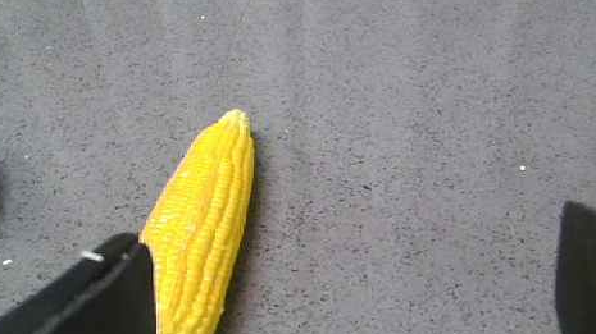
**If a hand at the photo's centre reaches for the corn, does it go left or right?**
left

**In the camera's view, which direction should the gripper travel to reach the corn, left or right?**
left

